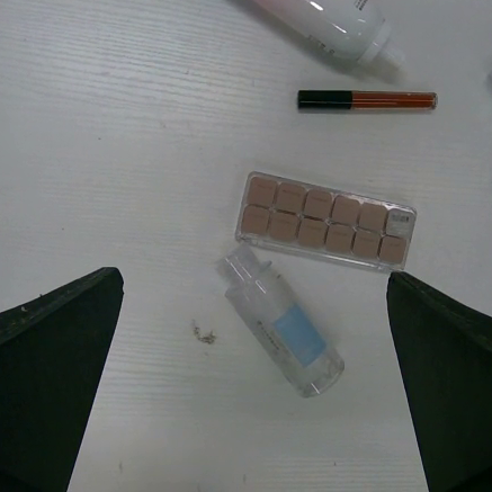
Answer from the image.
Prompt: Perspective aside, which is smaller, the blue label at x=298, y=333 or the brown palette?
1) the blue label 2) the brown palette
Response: 1)

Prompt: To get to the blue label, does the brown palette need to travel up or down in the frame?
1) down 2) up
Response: 1)

